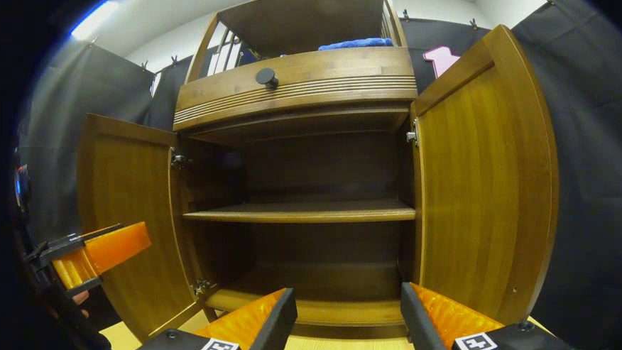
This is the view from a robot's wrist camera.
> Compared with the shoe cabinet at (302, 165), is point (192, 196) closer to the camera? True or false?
True
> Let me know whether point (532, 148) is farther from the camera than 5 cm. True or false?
True
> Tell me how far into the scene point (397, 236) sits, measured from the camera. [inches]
Roughly 30.4 in from the viewpoint.
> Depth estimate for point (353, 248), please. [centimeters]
Depth: 81.2 cm.
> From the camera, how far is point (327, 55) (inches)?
Close to 17.5 in.
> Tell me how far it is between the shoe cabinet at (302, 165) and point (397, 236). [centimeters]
About 46.7 cm, straight-line.
